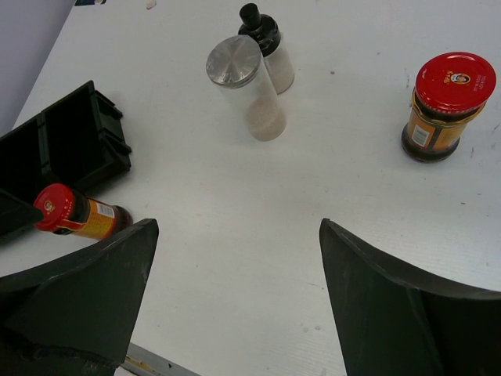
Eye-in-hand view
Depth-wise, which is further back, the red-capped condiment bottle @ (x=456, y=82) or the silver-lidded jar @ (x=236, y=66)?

The silver-lidded jar.

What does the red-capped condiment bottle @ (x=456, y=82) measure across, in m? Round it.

I'd put it at 0.06 metres.

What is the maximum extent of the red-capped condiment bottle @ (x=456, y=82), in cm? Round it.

It comes to about 13 centimetres.

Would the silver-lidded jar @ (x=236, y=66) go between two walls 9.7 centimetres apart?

Yes

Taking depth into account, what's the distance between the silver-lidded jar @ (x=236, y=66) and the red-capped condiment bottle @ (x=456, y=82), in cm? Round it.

Somewhere around 23 centimetres.

